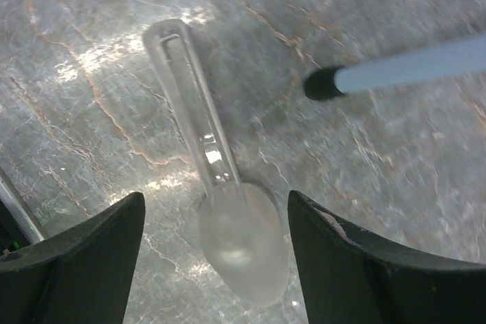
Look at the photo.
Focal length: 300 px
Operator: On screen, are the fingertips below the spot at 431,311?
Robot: No
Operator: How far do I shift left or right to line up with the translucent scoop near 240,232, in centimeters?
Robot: 2.0 cm to the right
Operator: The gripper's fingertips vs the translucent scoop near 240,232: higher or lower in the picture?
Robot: Higher
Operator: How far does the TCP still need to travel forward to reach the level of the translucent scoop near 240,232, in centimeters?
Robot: About 2.5 cm
